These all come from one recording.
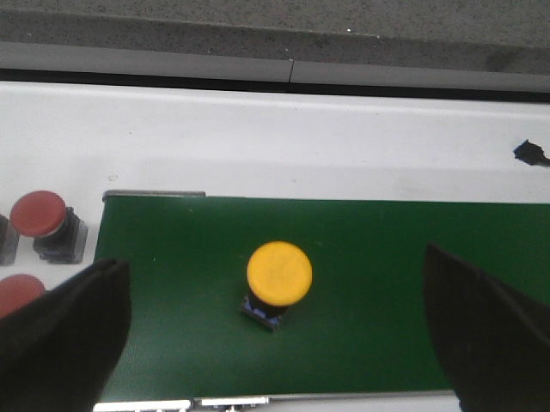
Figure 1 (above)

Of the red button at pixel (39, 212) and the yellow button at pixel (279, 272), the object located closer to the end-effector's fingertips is the yellow button.
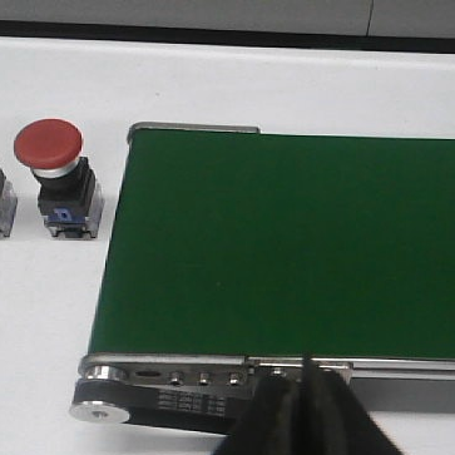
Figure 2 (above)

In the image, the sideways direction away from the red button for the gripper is right.
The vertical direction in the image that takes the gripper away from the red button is down.
